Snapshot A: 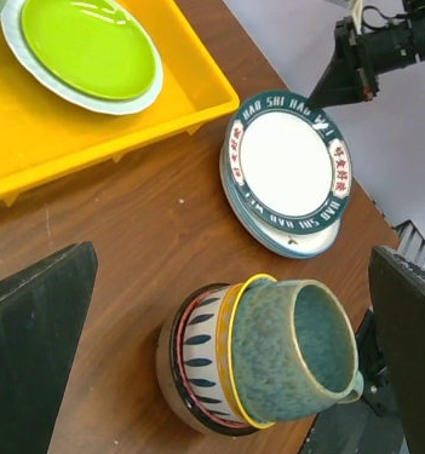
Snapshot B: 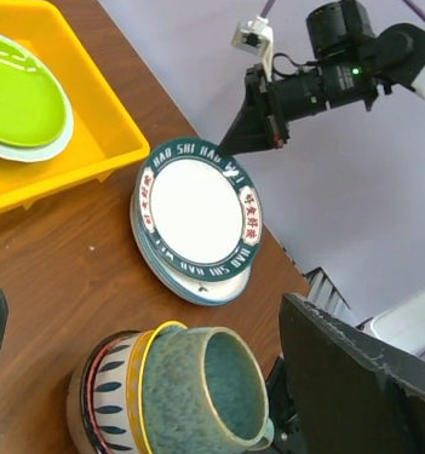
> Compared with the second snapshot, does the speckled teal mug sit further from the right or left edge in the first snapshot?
left
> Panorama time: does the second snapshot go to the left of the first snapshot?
no
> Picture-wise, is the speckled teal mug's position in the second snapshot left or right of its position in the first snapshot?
left
